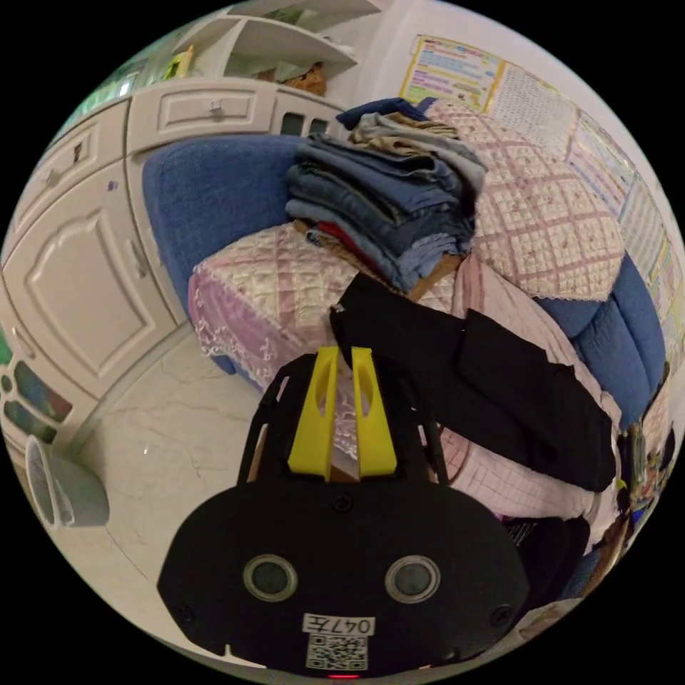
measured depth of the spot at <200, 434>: 83.6 centimetres
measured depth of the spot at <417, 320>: 40.9 centimetres
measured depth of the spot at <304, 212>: 48.2 centimetres
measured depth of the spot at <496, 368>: 37.7 centimetres
